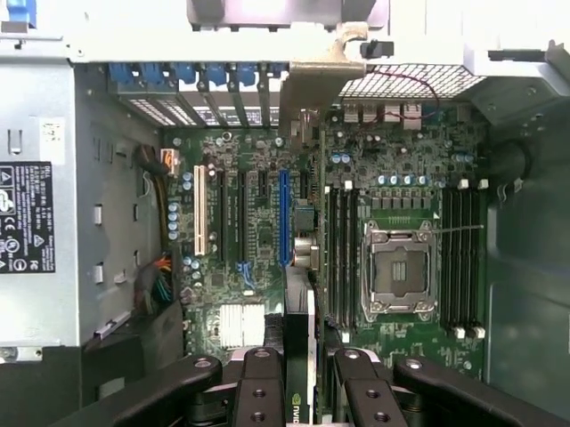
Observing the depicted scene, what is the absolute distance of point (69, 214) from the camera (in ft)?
0.655

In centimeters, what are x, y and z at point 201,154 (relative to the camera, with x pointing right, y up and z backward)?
(-8.1, 6.2, -34.4)

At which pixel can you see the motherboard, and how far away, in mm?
(258, 222), 347 mm

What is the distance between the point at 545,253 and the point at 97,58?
13.61 inches

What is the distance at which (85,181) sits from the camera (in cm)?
21.0

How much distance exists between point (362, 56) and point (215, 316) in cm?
26.7

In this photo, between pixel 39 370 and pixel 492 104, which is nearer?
pixel 39 370

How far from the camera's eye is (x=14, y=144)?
0.197m

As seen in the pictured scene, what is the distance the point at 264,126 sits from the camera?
34.4 cm

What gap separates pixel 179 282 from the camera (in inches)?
13.37

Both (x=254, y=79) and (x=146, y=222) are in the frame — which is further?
(x=146, y=222)

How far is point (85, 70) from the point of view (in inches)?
8.20

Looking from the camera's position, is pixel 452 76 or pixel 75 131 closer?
pixel 75 131

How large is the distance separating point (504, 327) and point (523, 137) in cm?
17.7

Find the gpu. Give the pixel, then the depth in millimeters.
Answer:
[299,329], 123 millimeters

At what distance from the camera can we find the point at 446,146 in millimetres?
349

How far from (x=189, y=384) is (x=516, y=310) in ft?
1.069

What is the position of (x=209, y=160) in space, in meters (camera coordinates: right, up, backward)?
(-0.073, 0.056, -0.345)

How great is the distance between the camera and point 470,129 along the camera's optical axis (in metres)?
0.350
